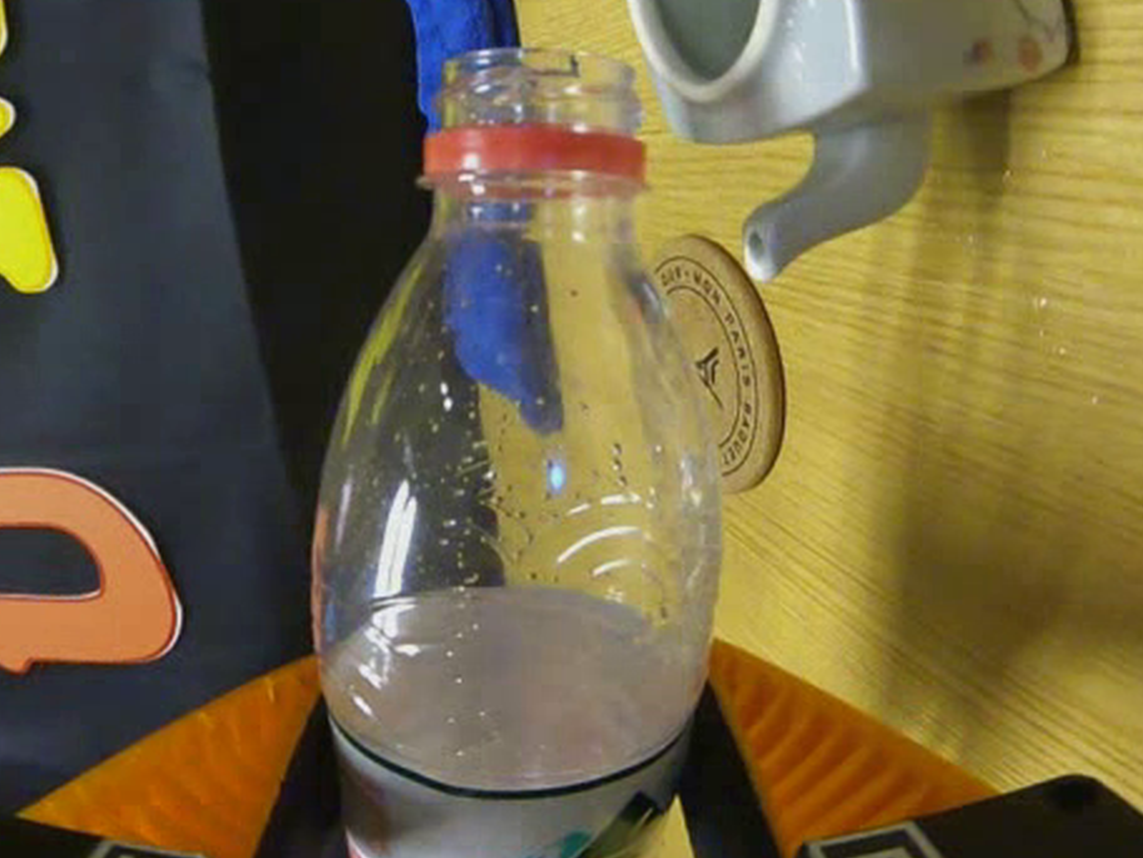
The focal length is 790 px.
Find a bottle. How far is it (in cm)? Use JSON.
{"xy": [515, 538], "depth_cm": 8.7}
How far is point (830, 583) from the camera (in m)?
0.247
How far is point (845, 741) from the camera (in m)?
0.092
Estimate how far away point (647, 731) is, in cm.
8.9
